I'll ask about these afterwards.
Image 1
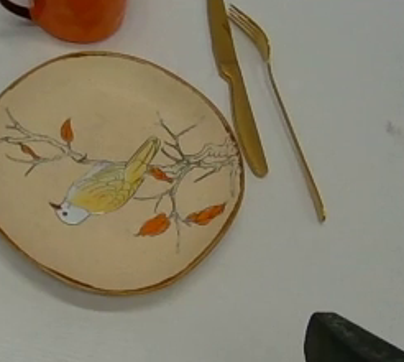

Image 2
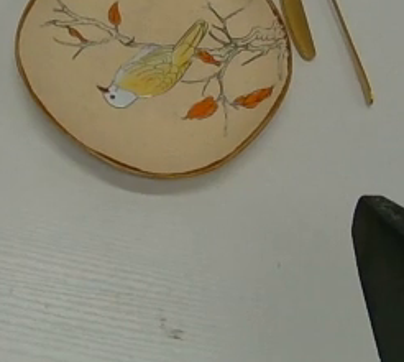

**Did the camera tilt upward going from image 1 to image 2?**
no

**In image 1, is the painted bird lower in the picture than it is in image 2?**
yes

